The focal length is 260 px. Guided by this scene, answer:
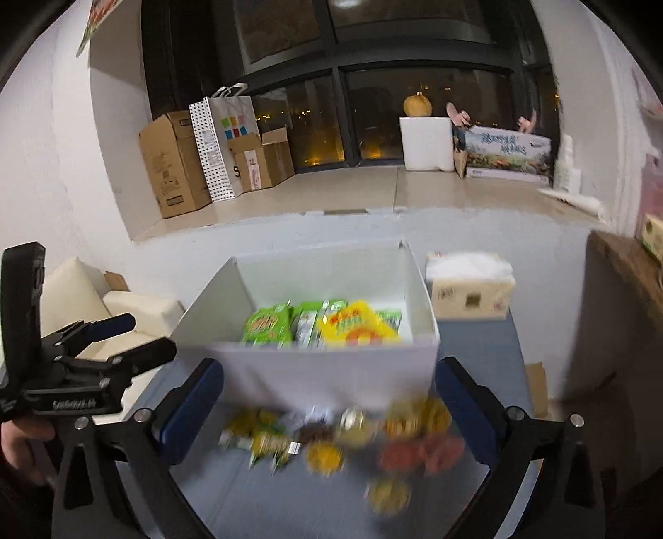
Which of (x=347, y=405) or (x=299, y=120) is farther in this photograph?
(x=299, y=120)

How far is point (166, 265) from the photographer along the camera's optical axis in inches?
28.98

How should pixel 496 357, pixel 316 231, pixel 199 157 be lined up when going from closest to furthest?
pixel 496 357 → pixel 316 231 → pixel 199 157

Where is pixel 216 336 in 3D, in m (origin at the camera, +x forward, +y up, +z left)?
(0.344, -0.073, 0.161)

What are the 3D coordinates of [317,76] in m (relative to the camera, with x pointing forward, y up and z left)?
(0.744, 0.817, 0.037)

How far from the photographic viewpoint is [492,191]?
48.0 centimetres

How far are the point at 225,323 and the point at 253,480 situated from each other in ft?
0.767

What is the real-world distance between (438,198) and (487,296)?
24.8cm

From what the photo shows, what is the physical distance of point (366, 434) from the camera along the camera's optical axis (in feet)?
0.787

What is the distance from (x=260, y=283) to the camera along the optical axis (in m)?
0.431

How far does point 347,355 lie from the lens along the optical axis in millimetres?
210

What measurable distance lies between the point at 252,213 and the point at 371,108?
2.104 feet

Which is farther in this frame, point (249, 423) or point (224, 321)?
point (224, 321)

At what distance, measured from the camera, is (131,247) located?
74.9 cm

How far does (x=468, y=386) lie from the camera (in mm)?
81

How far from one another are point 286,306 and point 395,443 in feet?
0.838

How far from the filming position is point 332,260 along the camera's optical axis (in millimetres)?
389

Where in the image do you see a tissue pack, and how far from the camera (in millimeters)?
(470, 290), 320 millimeters
